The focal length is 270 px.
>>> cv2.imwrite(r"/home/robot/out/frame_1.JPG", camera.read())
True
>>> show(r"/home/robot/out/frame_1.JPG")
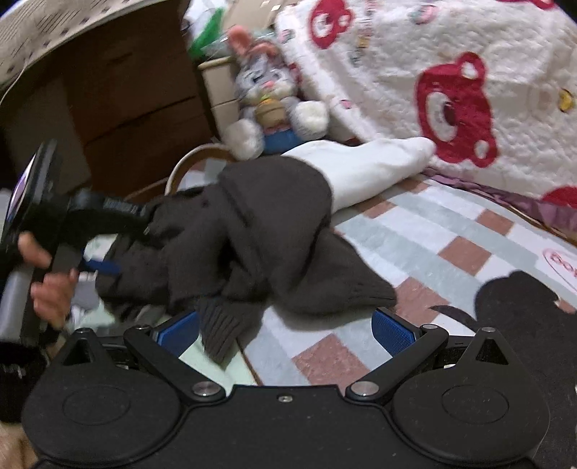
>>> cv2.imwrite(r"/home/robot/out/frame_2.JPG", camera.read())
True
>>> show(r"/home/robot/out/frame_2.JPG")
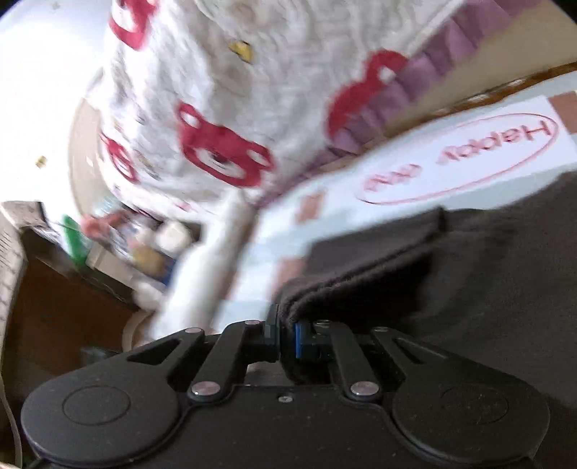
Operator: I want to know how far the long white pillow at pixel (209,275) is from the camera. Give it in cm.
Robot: Approx. 53.7 centimeters
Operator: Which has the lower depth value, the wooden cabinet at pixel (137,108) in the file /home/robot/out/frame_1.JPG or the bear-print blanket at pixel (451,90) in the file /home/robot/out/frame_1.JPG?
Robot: The bear-print blanket
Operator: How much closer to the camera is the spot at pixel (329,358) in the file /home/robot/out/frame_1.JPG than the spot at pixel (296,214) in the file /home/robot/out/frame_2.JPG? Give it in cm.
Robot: 26.2 centimeters
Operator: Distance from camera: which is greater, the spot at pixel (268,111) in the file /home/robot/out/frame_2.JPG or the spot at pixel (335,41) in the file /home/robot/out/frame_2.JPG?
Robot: The spot at pixel (268,111) in the file /home/robot/out/frame_2.JPG
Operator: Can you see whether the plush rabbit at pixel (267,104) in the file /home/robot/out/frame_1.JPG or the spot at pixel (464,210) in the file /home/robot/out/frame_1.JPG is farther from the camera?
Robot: The plush rabbit at pixel (267,104) in the file /home/robot/out/frame_1.JPG
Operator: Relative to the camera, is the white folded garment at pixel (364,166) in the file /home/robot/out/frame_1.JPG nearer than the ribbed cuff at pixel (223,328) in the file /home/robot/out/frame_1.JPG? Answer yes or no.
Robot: No
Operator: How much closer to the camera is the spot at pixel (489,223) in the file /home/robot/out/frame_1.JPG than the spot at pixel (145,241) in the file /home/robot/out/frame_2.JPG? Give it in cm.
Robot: 47.2 centimeters
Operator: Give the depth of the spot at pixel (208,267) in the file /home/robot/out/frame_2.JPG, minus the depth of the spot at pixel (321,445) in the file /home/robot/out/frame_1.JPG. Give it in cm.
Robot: 50.2 centimeters
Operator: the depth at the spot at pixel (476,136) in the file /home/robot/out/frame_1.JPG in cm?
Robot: Approx. 40.1 centimeters
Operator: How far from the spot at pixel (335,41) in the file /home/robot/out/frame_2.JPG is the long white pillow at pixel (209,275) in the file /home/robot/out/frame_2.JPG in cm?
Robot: Approx. 47.4 centimeters
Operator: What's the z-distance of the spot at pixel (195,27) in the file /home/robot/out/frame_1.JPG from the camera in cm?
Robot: Approx. 64.0 centimeters
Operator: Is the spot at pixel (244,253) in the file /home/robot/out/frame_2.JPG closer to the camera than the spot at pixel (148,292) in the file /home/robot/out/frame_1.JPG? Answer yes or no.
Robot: No
